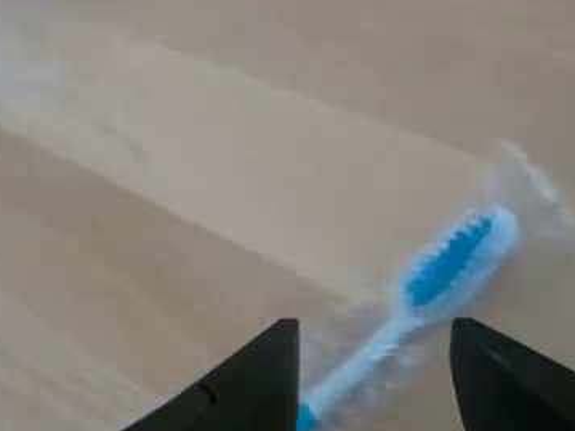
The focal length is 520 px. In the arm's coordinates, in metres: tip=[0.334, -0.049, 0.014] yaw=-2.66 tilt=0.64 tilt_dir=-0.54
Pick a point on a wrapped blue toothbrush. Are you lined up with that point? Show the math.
Wrapped blue toothbrush: pixel (426, 305)
Where the gripper would land, going straight down: (396, 338)
Offset right in the picture: about 0.009 m
Offset up in the picture: about 0.008 m
Picture right, in the arm's axes = (cos(yaw), sin(yaw)) = (cos(-2.66), sin(-2.66)) = (-0.886, -0.463)
Picture up, in the arm's axes = (-sin(yaw), cos(yaw)) = (0.463, -0.886)
Move = offset right * picture right + offset up * picture up = 0.009 * (-0.886, -0.463) + 0.008 * (0.463, -0.886) = (-0.004, -0.011) m
Target = tip + move = (0.334, -0.049) + (-0.004, -0.011) = (0.330, -0.060) m
Length of the move = sqrt((-0.004)^2 + (-0.011)^2) = 0.012 m
Lined up (within 0.02 m)? 0.012 < 0.02, so yes
